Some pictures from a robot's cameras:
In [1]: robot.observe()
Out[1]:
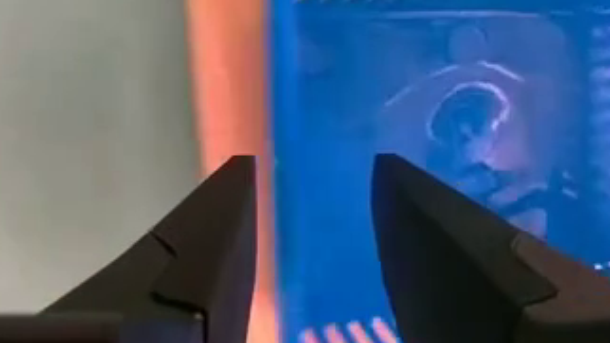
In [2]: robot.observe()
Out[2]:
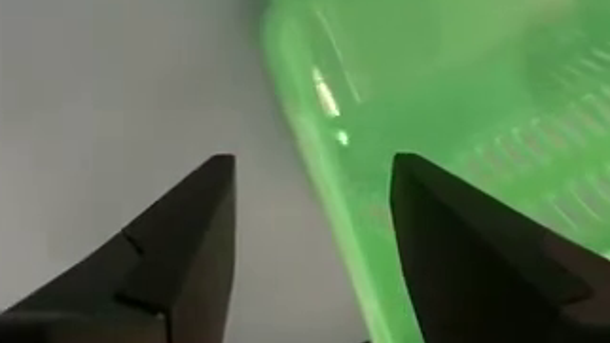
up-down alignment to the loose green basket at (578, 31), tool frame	up: 0.3 cm
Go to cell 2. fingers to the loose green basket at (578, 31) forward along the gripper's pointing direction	9.4 cm
